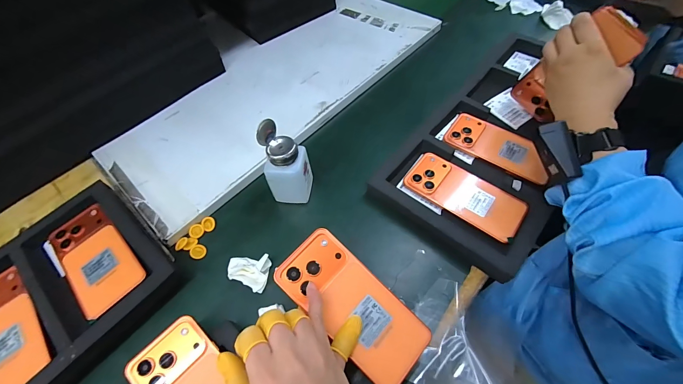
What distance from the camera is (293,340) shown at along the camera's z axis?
236 mm

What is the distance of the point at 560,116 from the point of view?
1.267 feet

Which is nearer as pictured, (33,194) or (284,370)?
(284,370)

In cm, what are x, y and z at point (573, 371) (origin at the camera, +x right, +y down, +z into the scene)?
(36.5, 28.2, 47.2)

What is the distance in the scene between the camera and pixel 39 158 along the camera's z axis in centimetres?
50.4

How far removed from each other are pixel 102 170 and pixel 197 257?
261 mm

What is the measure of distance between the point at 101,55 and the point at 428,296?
0.59m

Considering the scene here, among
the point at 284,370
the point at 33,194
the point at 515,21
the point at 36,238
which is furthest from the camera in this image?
the point at 515,21

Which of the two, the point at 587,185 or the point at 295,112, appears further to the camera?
the point at 295,112

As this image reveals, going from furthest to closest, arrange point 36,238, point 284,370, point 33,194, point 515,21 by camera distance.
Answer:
point 515,21 > point 33,194 > point 36,238 > point 284,370

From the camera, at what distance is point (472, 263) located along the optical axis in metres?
0.40

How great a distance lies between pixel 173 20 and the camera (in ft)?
1.66

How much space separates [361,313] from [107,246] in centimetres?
35.6

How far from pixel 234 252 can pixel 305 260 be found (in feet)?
0.51

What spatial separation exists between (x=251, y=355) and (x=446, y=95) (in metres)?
0.49

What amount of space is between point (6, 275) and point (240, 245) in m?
0.31

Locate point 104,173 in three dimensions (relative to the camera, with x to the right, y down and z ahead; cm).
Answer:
(-39.7, -3.1, 50.4)

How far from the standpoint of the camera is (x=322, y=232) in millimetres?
331

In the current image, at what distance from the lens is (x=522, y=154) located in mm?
465

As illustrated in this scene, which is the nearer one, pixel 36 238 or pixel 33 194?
pixel 36 238

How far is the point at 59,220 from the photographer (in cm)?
43.9

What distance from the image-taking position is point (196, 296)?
15.33 inches

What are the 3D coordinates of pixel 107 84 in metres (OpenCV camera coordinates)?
(-0.383, -0.175, 0.491)
